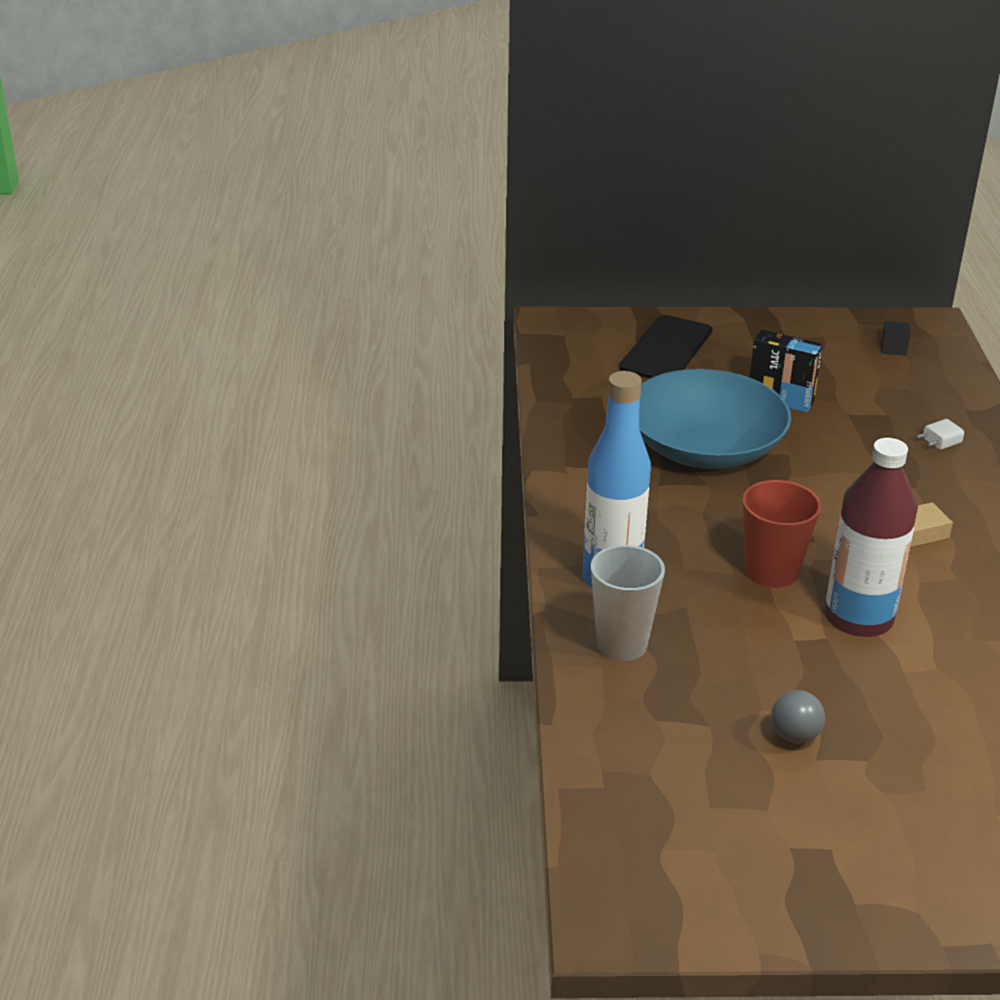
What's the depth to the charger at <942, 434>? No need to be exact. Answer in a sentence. The depth is 1.8 m.
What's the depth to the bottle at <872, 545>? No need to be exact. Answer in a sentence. The depth is 1.4 m.
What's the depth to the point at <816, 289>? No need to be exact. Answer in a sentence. The depth is 2.1 m.
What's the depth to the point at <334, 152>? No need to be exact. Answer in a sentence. The depth is 4.3 m.
